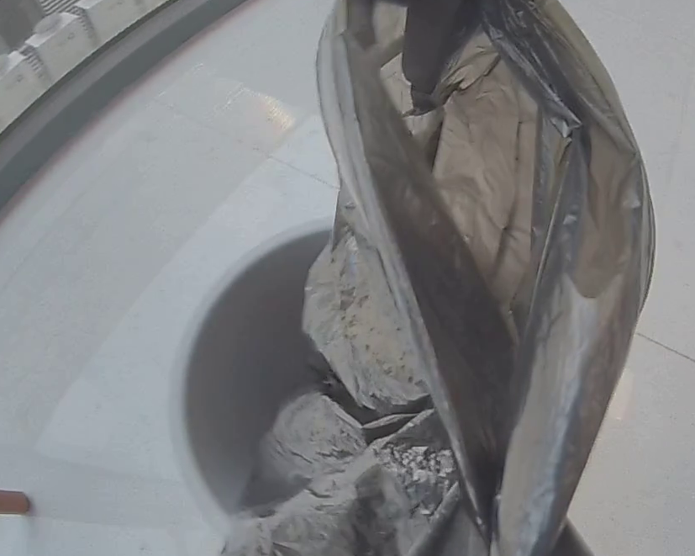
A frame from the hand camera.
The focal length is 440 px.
How far off is pixel (175,178) from whoever took this picture?
Answer:
67 centimeters
Depth to pixel (168,135), please.
Answer:
71 centimeters
Need the farther of pixel (126,159) and pixel (142,389) from the camera.
Answer:
pixel (126,159)
